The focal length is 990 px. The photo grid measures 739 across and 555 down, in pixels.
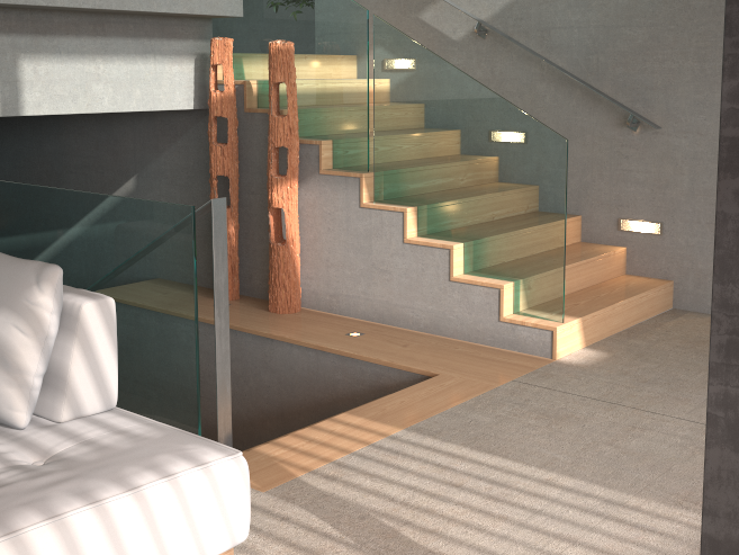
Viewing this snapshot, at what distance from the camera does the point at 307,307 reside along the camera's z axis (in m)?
6.16

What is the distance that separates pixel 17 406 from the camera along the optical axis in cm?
304

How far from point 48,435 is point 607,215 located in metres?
4.17

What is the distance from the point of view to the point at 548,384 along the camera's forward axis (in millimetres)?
4661

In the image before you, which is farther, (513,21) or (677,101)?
(513,21)

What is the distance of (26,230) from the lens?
4261mm

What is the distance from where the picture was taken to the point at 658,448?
3871mm

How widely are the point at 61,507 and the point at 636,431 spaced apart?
240 centimetres

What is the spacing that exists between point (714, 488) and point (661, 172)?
13.7 feet

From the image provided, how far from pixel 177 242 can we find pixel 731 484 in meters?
2.19

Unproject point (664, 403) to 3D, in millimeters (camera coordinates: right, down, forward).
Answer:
(1302, 555, 4379)

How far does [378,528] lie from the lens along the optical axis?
10.7ft

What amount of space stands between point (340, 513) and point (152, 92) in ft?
11.5

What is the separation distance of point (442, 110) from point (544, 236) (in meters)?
0.91

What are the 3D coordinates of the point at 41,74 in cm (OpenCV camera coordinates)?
(-180, -111, 548)

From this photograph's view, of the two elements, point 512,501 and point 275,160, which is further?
point 275,160

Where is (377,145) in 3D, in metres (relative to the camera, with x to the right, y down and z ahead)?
(0.05, -0.76, 5.70)

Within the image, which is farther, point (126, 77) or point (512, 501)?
point (126, 77)

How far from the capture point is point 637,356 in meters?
5.09

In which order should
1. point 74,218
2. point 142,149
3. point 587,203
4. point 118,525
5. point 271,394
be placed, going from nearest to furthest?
point 118,525 < point 74,218 < point 271,394 < point 587,203 < point 142,149

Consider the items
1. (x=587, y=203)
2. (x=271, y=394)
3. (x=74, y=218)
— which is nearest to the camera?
(x=74, y=218)

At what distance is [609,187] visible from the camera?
20.4 ft

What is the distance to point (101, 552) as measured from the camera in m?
2.56
